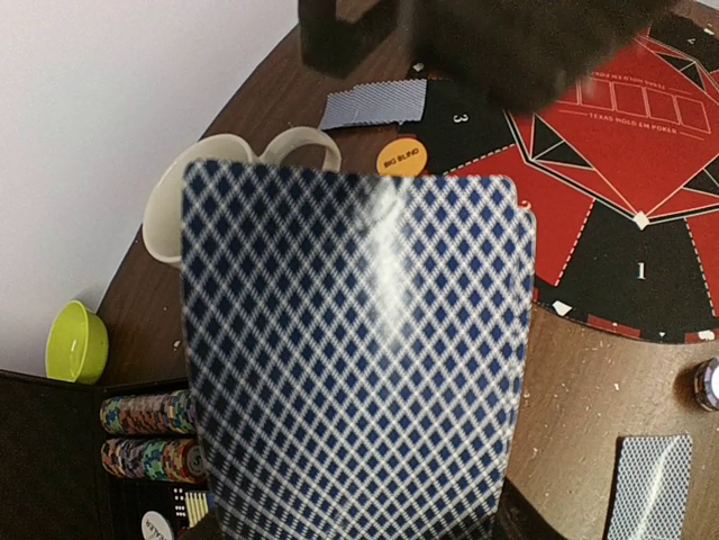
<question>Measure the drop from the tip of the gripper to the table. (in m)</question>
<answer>The tips are 0.177 m up.</answer>
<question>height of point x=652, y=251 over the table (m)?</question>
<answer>It's 0.000 m up.</answer>
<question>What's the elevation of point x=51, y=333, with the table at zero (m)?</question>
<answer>Its height is 0.051 m.</answer>
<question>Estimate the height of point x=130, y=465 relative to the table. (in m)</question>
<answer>Its height is 0.044 m.</answer>
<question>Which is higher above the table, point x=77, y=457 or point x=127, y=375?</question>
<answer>It's point x=77, y=457.</answer>
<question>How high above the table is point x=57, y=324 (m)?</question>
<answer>It's 0.048 m up.</answer>
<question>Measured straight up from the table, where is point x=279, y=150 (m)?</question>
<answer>It's 0.121 m up.</answer>
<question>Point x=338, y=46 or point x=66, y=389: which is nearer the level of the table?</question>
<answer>It's point x=66, y=389.</answer>
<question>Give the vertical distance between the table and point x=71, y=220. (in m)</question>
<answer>Its height is 0.088 m.</answer>
